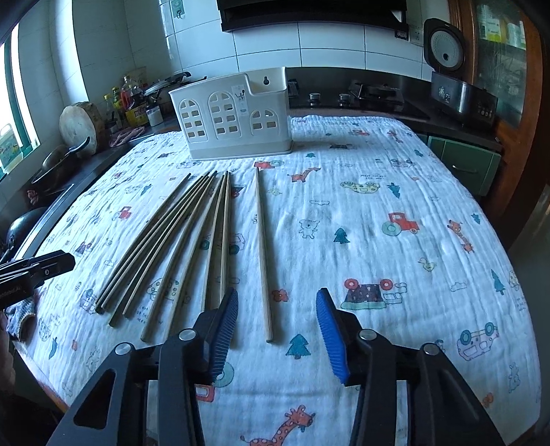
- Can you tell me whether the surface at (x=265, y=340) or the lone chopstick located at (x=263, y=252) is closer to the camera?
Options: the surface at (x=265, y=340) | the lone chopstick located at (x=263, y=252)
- the surface at (x=265, y=340)
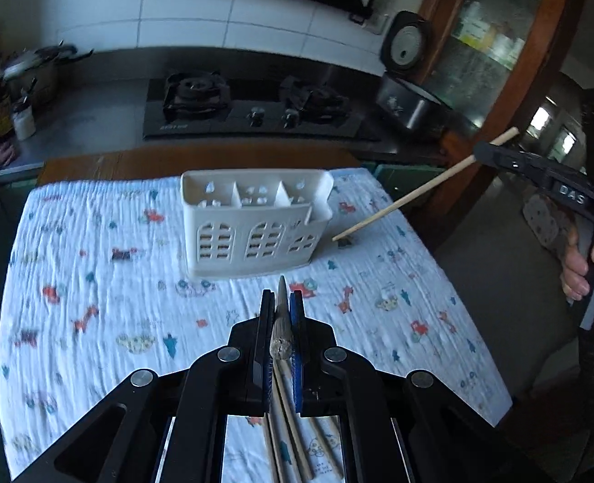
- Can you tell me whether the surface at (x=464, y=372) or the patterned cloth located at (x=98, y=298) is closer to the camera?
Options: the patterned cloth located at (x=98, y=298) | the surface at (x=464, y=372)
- the patterned cloth located at (x=98, y=298)
